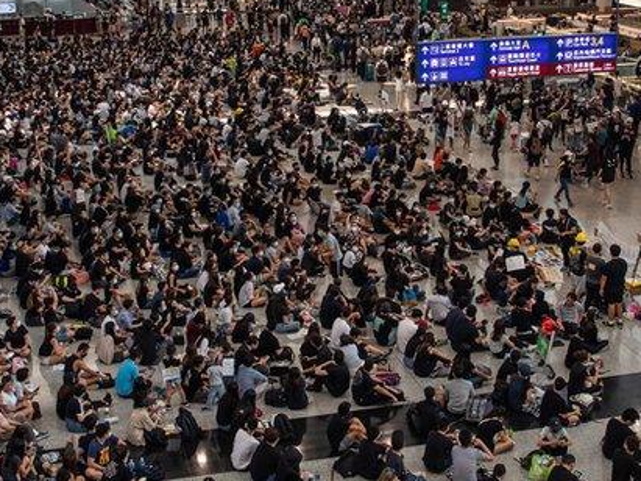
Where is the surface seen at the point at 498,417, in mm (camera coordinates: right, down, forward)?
(2123, 2116, 14082)

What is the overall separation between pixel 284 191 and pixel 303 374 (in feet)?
26.5

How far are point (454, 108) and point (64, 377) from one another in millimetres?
19266

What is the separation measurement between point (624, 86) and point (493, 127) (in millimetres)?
5139

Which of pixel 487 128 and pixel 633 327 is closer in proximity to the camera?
pixel 633 327

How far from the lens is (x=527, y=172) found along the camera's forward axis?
27.7 m

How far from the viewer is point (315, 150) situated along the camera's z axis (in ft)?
95.5

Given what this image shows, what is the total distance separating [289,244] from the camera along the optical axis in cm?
2009

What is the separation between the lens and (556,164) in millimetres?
28563

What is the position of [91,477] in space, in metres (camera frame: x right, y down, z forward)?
(-2.46, 2.54, 12.49)

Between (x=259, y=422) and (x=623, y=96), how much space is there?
72.2 ft

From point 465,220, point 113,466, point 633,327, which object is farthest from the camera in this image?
point 465,220

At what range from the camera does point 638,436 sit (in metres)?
13.3

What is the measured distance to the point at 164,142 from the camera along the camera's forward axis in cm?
2878

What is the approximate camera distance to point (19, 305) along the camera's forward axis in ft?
62.5

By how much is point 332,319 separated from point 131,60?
85.7ft

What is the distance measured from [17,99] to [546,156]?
16.1 meters

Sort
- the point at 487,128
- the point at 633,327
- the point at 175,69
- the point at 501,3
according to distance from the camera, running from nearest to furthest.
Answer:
1. the point at 633,327
2. the point at 487,128
3. the point at 175,69
4. the point at 501,3

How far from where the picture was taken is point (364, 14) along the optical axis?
5248 centimetres

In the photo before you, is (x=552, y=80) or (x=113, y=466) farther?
(x=552, y=80)

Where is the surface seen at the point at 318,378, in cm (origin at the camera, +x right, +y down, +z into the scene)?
(-3, 181, 1535)

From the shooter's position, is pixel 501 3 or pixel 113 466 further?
pixel 501 3

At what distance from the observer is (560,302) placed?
60.0 feet
